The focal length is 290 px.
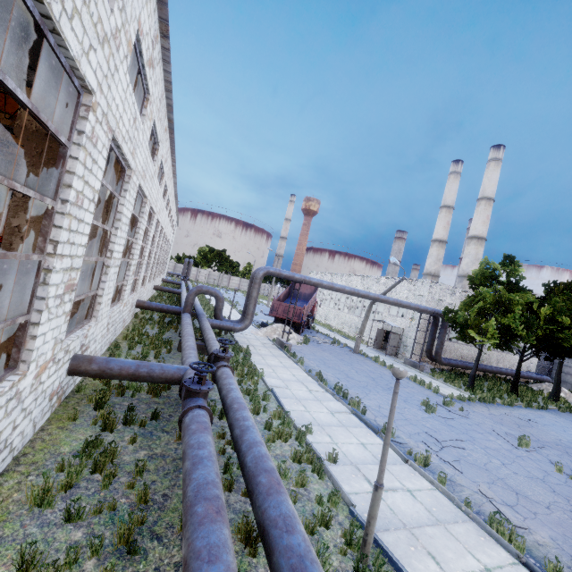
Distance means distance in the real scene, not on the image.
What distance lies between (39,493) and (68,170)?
17.9 feet

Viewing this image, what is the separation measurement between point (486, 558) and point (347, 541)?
3.04 m

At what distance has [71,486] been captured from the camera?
5059 millimetres

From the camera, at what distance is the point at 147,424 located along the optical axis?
296 inches

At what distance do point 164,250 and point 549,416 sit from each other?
3860 centimetres

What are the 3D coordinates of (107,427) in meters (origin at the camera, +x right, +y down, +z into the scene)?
(-4.26, 3.38, 6.83)

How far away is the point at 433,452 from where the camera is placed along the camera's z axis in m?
9.70

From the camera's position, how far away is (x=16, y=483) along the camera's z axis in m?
4.93

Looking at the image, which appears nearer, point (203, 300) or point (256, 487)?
point (256, 487)

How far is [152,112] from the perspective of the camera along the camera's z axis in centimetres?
1034

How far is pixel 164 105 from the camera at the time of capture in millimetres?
12516

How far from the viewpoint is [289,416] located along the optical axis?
9.12 m

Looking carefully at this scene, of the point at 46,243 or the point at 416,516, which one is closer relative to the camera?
the point at 46,243

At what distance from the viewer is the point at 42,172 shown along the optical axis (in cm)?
559

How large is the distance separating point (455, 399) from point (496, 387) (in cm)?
886

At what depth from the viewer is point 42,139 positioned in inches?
218

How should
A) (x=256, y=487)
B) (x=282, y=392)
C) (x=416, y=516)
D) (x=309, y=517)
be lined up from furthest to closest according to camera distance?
(x=282, y=392) → (x=416, y=516) → (x=309, y=517) → (x=256, y=487)

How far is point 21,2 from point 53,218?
2962 mm

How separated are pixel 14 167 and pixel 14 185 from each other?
42292 mm

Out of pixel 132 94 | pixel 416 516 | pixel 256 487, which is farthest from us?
pixel 132 94

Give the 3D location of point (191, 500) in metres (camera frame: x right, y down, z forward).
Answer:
(-1.29, 2.95, 3.93)

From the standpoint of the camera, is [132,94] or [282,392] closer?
[132,94]

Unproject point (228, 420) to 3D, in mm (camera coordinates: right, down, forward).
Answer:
(-1342, 3131, 6656)
